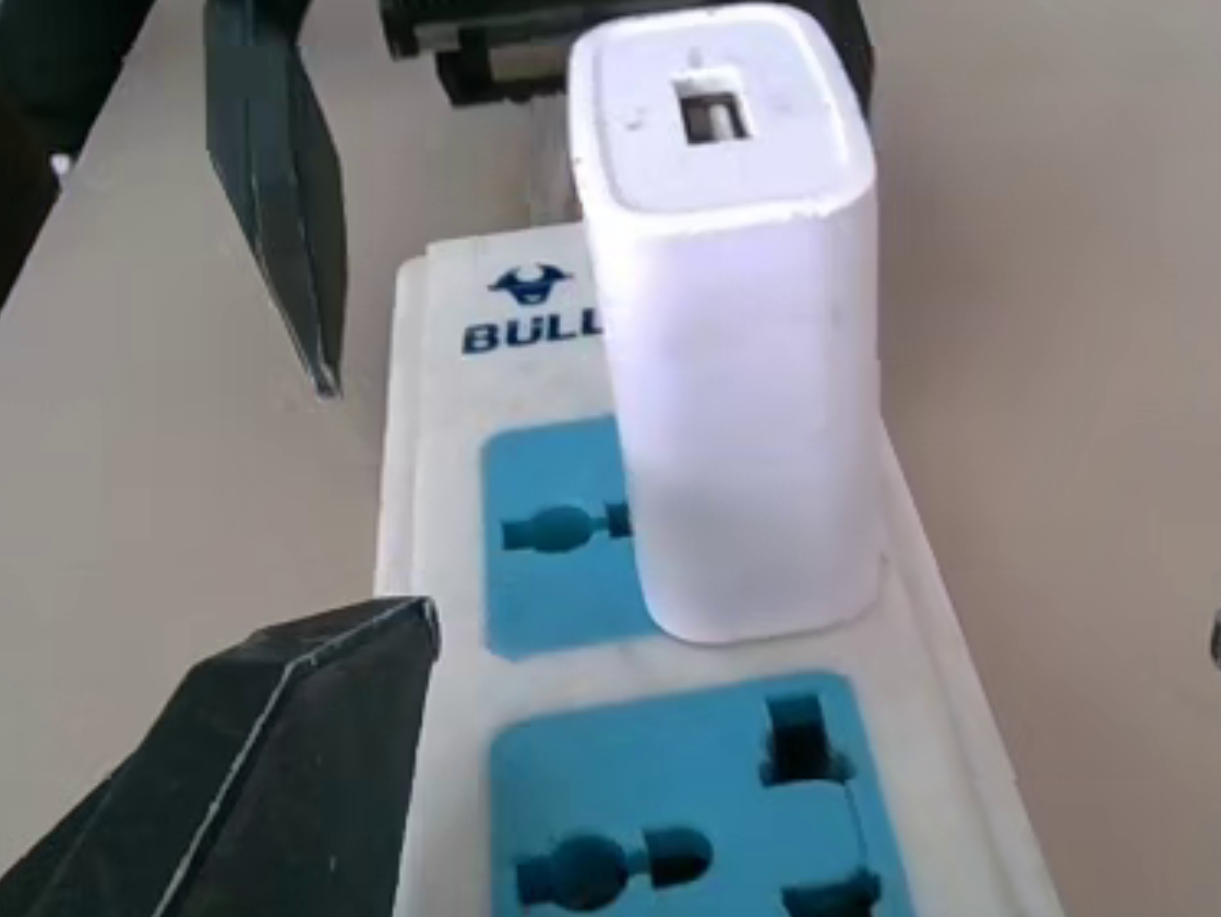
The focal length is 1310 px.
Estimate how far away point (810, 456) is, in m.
0.116
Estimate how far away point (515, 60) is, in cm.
21.4
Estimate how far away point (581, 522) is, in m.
0.139
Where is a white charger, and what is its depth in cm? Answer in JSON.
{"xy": [715, 322], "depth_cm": 10.8}
